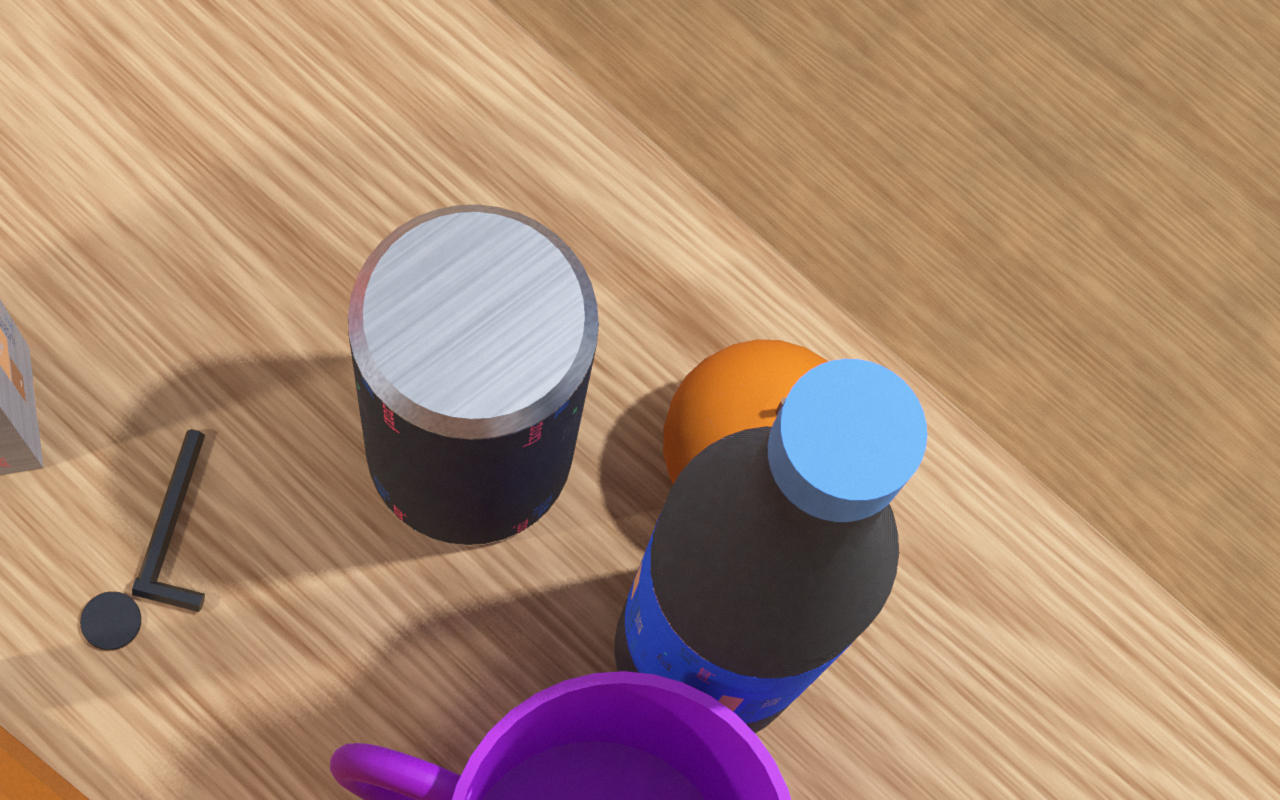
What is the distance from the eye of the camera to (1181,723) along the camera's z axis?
24.17 inches

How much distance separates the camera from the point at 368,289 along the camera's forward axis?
1.656 ft

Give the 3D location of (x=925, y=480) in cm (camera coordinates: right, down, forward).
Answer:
(9.4, 2.6, 63.2)

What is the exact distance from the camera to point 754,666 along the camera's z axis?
47.6cm

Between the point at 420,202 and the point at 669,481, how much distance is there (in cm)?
12.6

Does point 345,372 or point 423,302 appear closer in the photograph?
point 423,302

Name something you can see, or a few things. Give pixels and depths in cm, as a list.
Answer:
- bottle (777, 544): 42.7 cm
- coin (110, 621): 59.1 cm

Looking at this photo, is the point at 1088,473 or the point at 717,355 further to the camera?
the point at 1088,473

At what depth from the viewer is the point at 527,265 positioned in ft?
1.676

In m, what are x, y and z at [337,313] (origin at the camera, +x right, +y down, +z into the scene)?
(-0.099, -0.028, 0.631)

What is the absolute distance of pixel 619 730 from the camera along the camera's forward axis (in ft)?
1.862

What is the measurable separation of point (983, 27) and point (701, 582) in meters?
1.037

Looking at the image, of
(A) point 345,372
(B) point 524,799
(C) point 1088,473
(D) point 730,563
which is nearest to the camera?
(D) point 730,563

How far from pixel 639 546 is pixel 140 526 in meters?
0.157

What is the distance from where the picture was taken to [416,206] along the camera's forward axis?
0.645m

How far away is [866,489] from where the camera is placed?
38.5 centimetres

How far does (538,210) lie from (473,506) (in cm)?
12.9

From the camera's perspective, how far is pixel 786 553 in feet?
1.406
